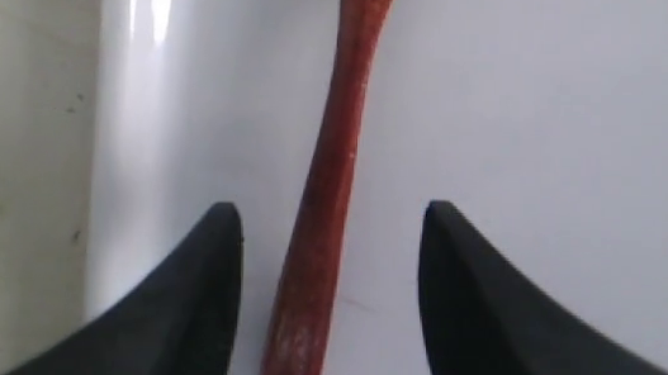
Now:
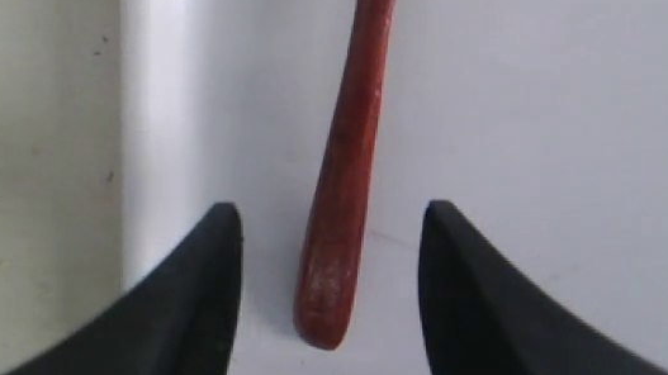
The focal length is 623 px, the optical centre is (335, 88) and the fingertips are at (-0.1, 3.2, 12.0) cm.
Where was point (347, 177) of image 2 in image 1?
[319, 241]
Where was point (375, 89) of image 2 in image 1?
[350, 151]
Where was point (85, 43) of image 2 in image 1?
[59, 96]
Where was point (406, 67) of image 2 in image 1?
[381, 132]
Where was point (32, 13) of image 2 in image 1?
[7, 68]
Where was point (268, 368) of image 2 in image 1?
out of view
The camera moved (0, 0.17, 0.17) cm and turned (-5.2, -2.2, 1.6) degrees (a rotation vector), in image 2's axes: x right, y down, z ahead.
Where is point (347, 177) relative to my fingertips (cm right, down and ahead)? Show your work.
Match in image 1: (319, 241)
Lens distortion: small
Corrected for the turn = (319, 241) rotated by (5.2, 2.2, -1.6) degrees = (346, 182)
Parallax in y = 182 - 177 = 5 px, too small to triangulate
Depth by eye: about 15.6 cm
Right of the camera = (x - centre x) * depth / focal length = (347 - 335) * 15.6 / 623 = 0.3 cm
Down from the camera = (y - centre y) * depth / focal length = (177 - 88) * 15.6 / 623 = 2.2 cm
Offset = (right, down, depth) - fingertips = (0.3, 2.2, 15.6) - (-0.1, 3.2, 12.0) = (0.4, -1.0, 3.6) cm
Would the fingertips close on that exact spot? no
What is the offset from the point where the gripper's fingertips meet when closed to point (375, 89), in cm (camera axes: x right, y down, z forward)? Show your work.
Match in image 1: (350, 151)
Lens distortion: small
Corrected for the turn = (350, 151) rotated by (5.2, 2.2, -1.6) degrees = (375, 94)
Parallax in y = 94 - 89 = 5 px, too small to triangulate
Depth by eye: about 15.0 cm
Right of the camera = (x - centre x) * depth / focal length = (375 - 335) * 15.0 / 623 = 1.0 cm
Down from the camera = (y - centre y) * depth / focal length = (89 - 88) * 15.0 / 623 = 0.0 cm
Offset = (right, down, depth) - fingertips = (1.0, 0.0, 15.0) - (-0.1, 3.2, 12.0) = (1.1, -3.2, 3.0) cm
Would the fingertips close on that exact spot? no
